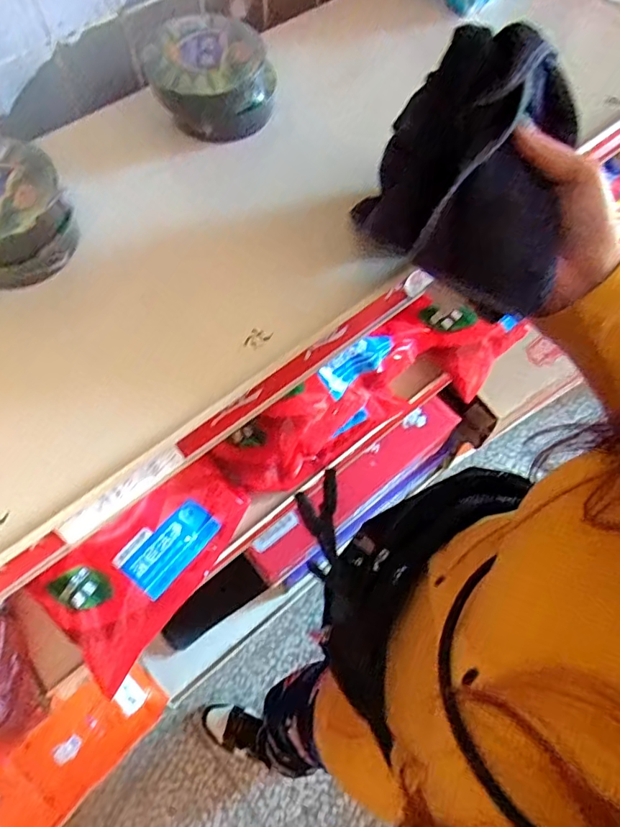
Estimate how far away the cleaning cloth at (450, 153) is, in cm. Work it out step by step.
Edge pixels: (533, 27), (389, 251)
True span: about 16.5 cm
Apparent span = sqrt((533 - 389)^2 + (251 - 27)^2) = 266 px
Focal length: about 530 px
Depth = focal length * true span / apparent span = 530 * 16.5 / 266 = 32.9 cm
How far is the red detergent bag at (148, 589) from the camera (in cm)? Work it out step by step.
Edge pixels: (68, 637), (247, 499)
True span: about 27.7 cm
Apparent span = sqrt((247 - 68)^2 + (637 - 499)^2) = 226 px
Depth = focal length * true span / apparent span = 530 * 27.7 / 226 = 65.0 cm
